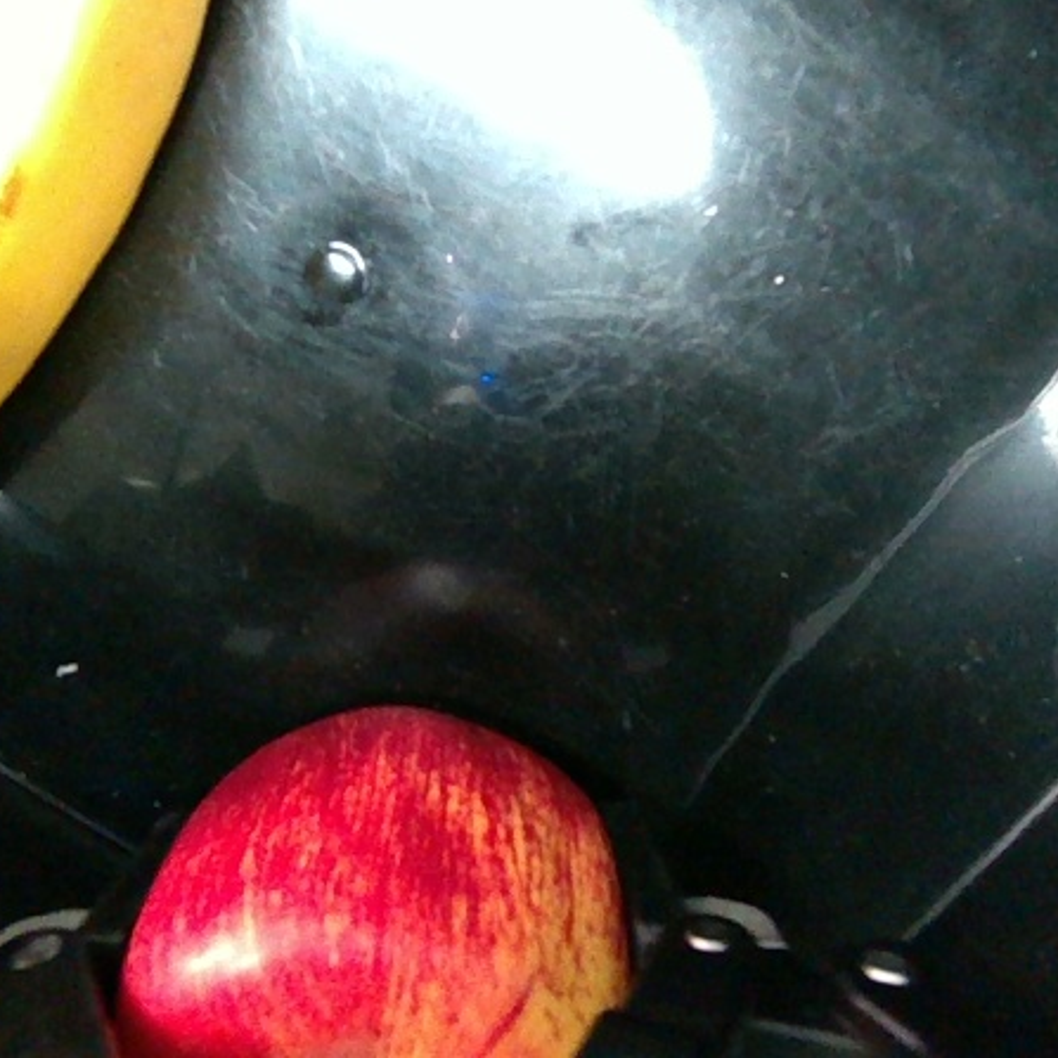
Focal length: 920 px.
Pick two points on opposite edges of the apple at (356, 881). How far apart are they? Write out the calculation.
Real span ≈ 6.2 cm
Opposite edges: (155, 881), (618, 881)
Apparent span = 618 - 155 = 463 px
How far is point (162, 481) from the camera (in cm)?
15.0
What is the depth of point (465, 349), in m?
0.141
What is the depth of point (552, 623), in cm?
15.2
